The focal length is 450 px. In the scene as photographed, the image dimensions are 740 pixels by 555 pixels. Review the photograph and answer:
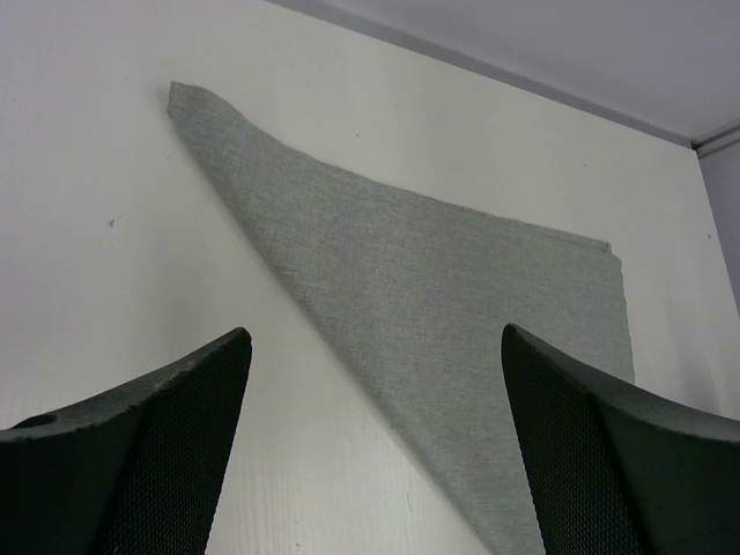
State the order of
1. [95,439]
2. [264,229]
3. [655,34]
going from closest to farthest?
[95,439], [264,229], [655,34]

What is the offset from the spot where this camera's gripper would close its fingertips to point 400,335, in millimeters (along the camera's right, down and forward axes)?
(20, 25, 204)

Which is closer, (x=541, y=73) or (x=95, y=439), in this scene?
(x=95, y=439)

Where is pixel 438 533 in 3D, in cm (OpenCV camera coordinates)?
(4.6, 18.7, 33.2)

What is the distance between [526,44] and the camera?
0.494 meters

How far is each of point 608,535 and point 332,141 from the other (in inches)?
13.32

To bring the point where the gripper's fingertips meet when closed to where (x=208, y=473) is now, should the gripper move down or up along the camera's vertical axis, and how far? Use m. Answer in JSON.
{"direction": "down", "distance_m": 0.030}

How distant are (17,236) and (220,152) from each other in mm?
128

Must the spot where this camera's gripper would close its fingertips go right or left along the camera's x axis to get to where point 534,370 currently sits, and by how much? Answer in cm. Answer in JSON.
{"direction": "right", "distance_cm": 4.3}

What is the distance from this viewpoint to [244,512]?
273 mm

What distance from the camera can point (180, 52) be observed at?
32.5cm

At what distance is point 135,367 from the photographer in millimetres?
264

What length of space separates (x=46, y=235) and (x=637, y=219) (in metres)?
0.604

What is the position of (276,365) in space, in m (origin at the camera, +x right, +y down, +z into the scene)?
(-0.067, 0.058, 0.304)

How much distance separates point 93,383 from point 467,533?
0.281 metres

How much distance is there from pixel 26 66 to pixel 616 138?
0.617 m

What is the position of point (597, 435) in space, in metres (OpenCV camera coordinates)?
(0.041, 0.029, 0.084)

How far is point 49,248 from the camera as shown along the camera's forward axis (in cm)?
25.7

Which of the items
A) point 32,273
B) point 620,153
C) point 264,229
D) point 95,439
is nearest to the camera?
point 95,439

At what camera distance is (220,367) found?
4.80 inches

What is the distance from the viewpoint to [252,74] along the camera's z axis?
0.349 metres

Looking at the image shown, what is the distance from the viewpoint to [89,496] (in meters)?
0.068

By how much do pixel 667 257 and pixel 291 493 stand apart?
1.788 ft

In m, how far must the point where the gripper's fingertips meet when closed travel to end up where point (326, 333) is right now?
0.179

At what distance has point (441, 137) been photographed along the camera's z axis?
0.430 m

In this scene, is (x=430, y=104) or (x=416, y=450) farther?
(x=430, y=104)
